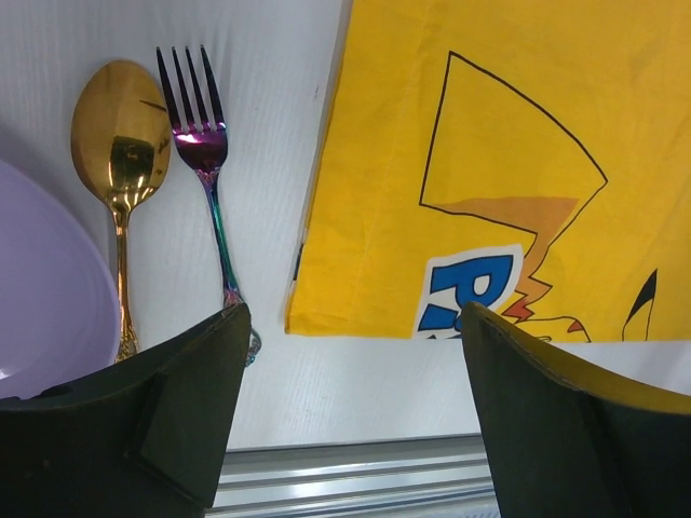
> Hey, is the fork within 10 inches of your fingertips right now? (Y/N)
Y.
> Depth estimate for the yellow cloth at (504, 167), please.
11 inches.
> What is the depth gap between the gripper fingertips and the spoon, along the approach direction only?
4 inches.
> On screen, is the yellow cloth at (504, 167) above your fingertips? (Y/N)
Y.
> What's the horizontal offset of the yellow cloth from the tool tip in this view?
Right: 4 inches.
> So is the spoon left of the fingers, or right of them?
Left.
